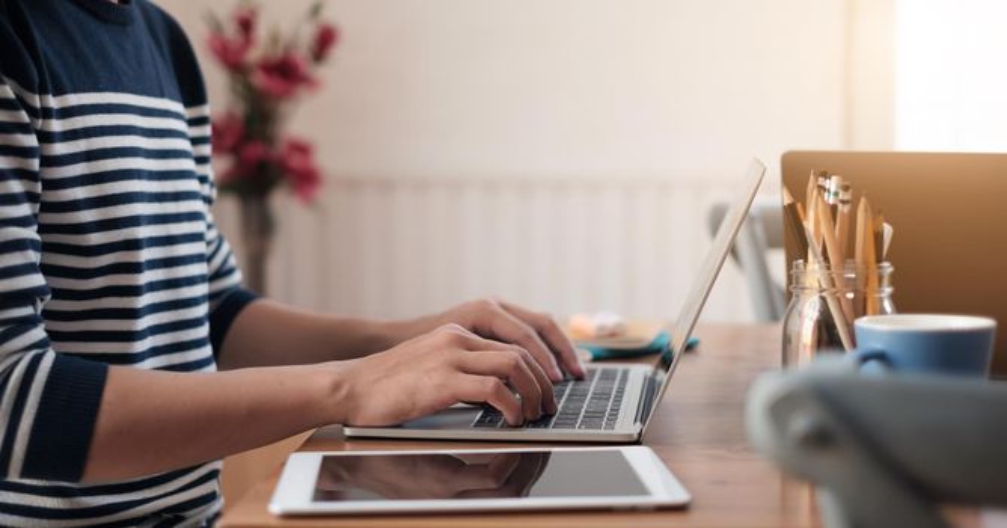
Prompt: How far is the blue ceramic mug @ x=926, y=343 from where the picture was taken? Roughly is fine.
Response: ~114 centimeters.

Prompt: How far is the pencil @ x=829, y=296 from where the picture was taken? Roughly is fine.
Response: ~131 centimeters.

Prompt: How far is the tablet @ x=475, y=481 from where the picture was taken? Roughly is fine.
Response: ~115 centimeters.

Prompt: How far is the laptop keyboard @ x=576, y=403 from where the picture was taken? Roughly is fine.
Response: ~142 centimeters.

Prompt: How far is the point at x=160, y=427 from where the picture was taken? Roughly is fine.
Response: ~131 centimeters.

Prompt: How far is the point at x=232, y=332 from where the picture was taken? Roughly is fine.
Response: ~181 centimeters.

